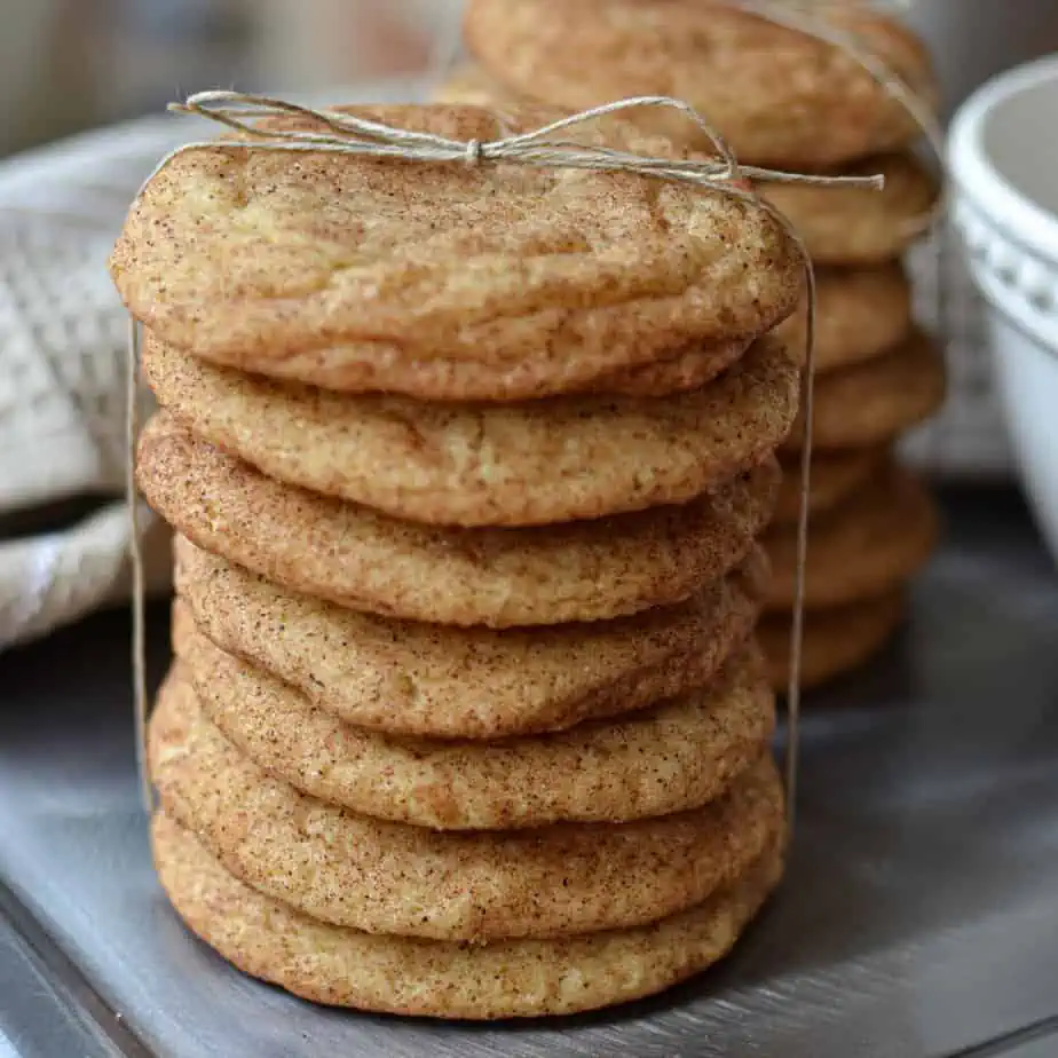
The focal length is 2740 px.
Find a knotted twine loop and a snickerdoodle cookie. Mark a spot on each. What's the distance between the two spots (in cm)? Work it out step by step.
Knotted twine loop: at (498, 154), depth ~ 33.0 cm
Snickerdoodle cookie: at (443, 260), depth ~ 30.7 cm
Gap across the image ~ 1.6 cm
Depth gap = 33.0 - 30.7 = 2.3 cm
Distance = sqrt(gap across the image**2 + depth gap**2) = sqrt(1.6**2 + 2.3**2) = 2.8 cm
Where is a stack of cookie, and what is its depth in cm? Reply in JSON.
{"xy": [463, 567], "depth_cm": 31.5}
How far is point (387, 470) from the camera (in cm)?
30.8
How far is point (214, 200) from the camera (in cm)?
32.1
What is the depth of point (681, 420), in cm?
31.8
